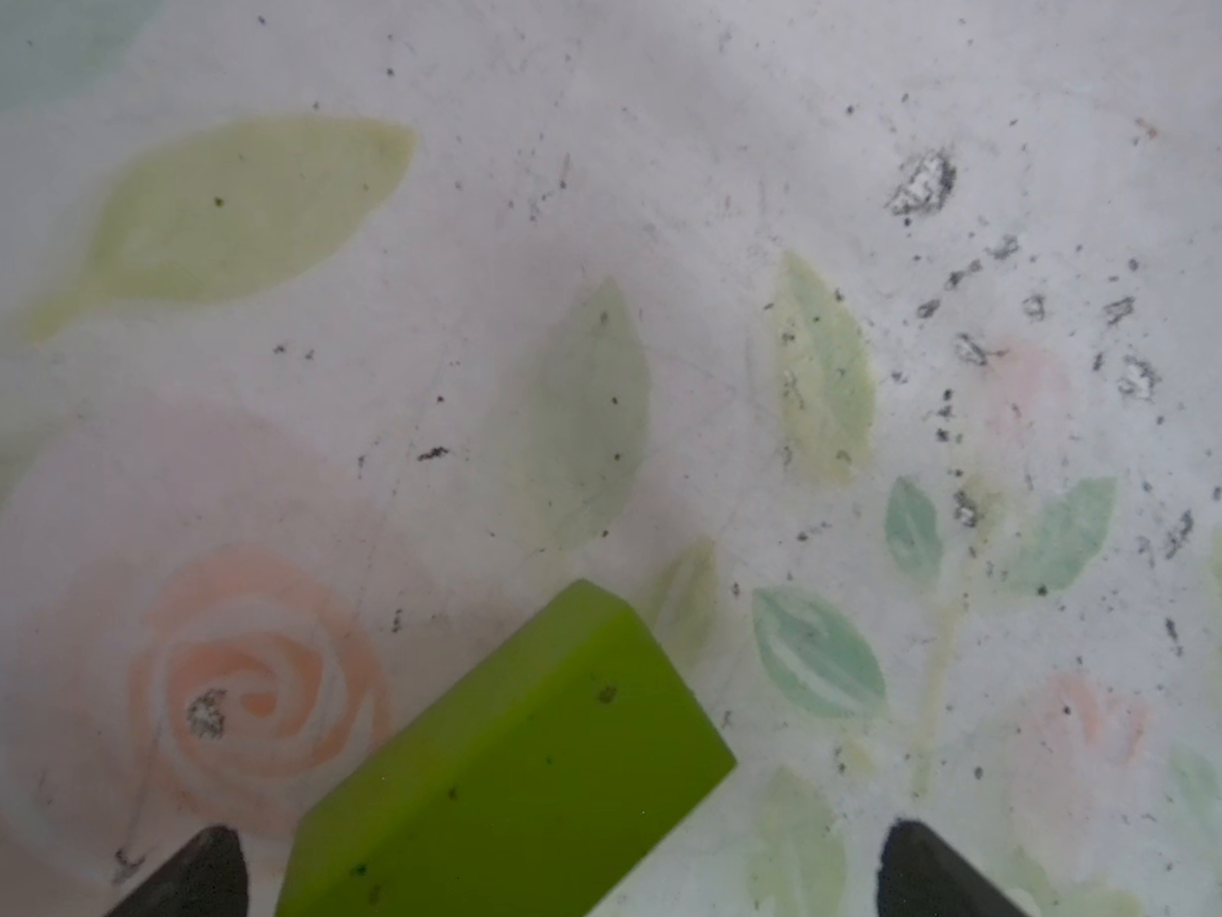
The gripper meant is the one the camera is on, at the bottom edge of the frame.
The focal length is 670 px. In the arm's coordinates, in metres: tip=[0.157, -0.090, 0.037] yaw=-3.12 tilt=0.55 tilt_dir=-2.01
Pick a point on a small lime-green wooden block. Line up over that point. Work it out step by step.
Small lime-green wooden block: pixel (503, 832)
Spot straight below the gripper: (561, 873)
Offset right in the image ~ -0.008 m
Offset up in the image ~ 0.006 m
Image right, in the arm's axes = (cos(yaw), sin(yaw)) = (cos(-3.12), sin(-3.12)) = (-1.000, -0.022)
Image up, in the arm's axes = (-sin(yaw), cos(yaw)) = (0.022, -1.000)
Move = offset right * image right + offset up * image up = -0.008 * (-1.000, -0.022) + 0.006 * (0.022, -1.000) = (0.008, -0.006) m
New position = tip + move = (0.157, -0.090) + (0.008, -0.006) = (0.165, -0.096) m
Distance to move = sqrt(0.008**2 + (-0.006)**2) = 0.010 m
Lined up before the move (within 0.02 m)? 0.010 < 0.02, so yes
